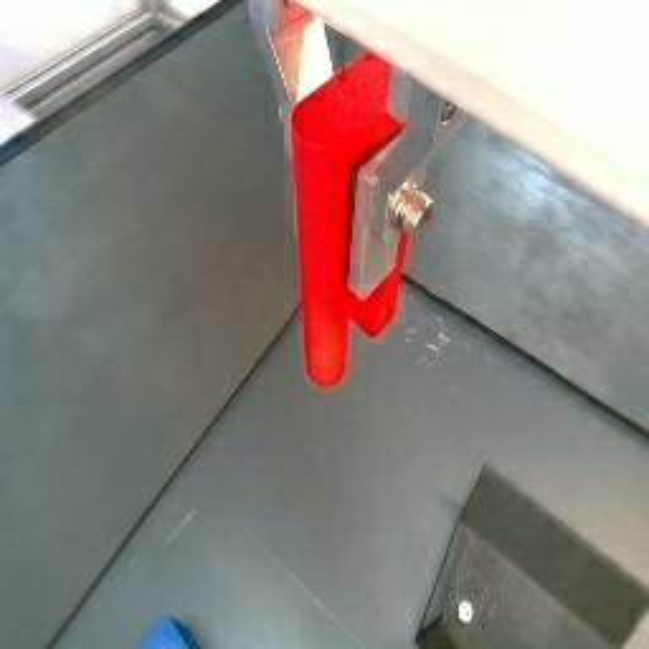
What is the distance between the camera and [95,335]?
29.6cm

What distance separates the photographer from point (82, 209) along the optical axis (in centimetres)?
29.2

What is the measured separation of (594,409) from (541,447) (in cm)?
6.5

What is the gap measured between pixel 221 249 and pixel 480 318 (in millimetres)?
258

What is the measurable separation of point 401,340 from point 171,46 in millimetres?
291

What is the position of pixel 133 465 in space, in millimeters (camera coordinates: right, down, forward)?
(-145, 82, 312)

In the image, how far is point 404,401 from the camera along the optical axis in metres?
0.371

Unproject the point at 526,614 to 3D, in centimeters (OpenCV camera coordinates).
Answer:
(15.1, 15.6, 28.5)

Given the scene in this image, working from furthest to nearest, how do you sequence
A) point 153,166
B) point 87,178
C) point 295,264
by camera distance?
point 295,264 > point 153,166 > point 87,178

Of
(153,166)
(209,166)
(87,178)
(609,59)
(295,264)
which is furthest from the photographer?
(295,264)

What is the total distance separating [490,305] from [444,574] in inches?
7.82

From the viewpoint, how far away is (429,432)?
14.02 inches

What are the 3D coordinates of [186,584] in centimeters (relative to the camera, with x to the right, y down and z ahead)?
(-10.0, 14.7, 30.1)

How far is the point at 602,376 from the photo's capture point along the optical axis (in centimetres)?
35.7

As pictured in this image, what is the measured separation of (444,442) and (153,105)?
329 mm

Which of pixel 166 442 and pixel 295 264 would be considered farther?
pixel 295 264

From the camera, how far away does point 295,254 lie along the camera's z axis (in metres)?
0.410

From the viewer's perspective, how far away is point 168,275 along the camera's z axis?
0.331m

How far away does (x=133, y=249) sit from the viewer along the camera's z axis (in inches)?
12.36

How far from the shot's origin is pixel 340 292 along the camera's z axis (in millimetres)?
154

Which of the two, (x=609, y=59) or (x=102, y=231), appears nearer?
(x=609, y=59)

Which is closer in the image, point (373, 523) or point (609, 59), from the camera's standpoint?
point (609, 59)

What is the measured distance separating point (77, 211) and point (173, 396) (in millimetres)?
129
